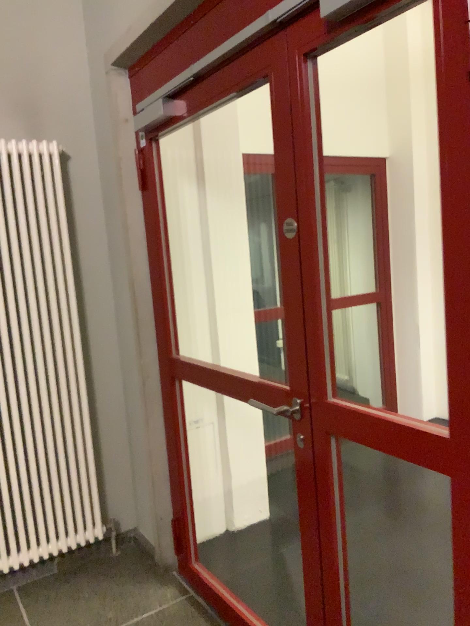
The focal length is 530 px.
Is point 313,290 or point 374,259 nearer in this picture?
point 313,290

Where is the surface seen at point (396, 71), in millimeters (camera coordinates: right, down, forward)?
(1256, -1818, 4062)

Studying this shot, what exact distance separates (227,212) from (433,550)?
1.98 meters

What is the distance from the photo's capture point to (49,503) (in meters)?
2.55

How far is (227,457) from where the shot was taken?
2.86 m

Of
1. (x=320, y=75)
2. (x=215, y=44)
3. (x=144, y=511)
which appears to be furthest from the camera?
(x=320, y=75)

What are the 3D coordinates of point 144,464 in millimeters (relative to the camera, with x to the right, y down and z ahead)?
(-463, 821, 2721)

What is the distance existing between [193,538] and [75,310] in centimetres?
128

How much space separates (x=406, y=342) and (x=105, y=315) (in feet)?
9.09

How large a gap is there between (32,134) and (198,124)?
0.81 metres

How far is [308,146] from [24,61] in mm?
1737

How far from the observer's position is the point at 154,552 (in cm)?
265

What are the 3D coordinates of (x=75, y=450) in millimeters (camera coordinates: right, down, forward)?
(-783, 713, 2605)

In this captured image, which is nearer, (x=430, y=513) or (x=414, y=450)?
(x=414, y=450)

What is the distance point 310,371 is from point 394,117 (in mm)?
3263

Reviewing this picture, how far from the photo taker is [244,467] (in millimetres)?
2910

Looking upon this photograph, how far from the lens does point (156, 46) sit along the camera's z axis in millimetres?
2068

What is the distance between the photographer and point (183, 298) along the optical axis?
8.94 ft

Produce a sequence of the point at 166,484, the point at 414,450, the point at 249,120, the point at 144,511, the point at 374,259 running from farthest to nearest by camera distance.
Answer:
the point at 374,259
the point at 249,120
the point at 144,511
the point at 166,484
the point at 414,450

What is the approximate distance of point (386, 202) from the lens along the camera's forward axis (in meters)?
4.30

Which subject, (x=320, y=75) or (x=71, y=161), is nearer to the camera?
(x=71, y=161)

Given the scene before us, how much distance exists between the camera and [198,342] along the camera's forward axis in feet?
9.13

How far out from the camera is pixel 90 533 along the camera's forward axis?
265 centimetres
